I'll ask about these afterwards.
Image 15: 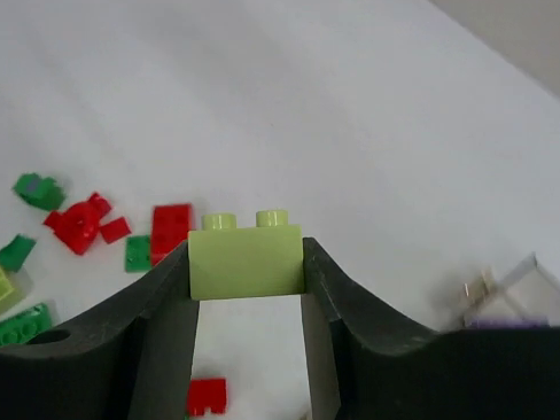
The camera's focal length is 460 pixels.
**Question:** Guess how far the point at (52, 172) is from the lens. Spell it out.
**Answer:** forty-four centimetres

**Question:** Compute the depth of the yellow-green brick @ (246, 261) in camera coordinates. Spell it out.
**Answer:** thirteen centimetres

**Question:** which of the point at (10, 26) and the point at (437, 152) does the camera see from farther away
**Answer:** the point at (10, 26)

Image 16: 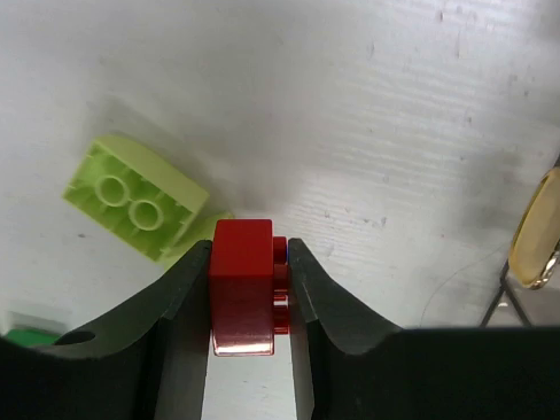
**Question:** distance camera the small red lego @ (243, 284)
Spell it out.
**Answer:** thirteen centimetres

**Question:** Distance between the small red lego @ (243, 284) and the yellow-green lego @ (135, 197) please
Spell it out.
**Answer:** seven centimetres

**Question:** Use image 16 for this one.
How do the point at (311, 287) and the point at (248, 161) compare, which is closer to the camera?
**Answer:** the point at (311, 287)

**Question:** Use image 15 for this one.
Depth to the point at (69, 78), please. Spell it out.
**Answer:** fifty centimetres

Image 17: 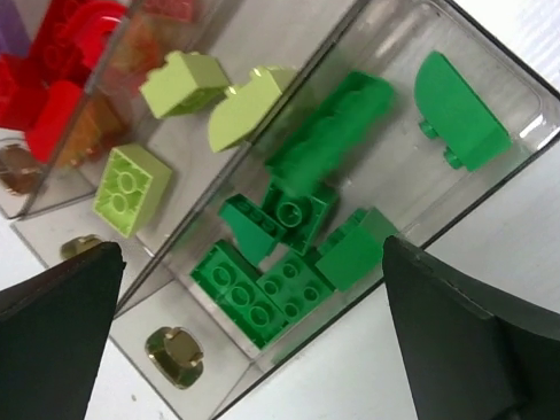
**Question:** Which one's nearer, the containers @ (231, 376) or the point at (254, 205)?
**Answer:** the point at (254, 205)

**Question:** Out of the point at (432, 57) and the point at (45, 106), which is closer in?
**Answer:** the point at (432, 57)

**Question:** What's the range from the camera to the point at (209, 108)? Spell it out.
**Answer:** twenty-five centimetres

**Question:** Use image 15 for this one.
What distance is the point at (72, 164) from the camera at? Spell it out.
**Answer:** forty-five centimetres

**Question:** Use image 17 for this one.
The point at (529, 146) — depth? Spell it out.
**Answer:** twenty centimetres

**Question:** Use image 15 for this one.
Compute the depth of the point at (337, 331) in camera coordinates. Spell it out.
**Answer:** eight centimetres

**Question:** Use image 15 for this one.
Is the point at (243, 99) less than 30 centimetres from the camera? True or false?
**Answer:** false

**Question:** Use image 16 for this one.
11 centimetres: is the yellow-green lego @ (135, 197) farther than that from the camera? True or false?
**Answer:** true

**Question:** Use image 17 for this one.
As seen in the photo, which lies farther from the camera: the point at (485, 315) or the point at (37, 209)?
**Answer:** the point at (37, 209)

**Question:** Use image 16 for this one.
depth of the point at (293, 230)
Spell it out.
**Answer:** twenty centimetres

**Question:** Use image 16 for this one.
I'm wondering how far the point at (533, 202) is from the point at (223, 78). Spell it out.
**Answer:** twelve centimetres

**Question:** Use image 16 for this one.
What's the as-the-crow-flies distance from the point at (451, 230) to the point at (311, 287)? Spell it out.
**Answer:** eleven centimetres

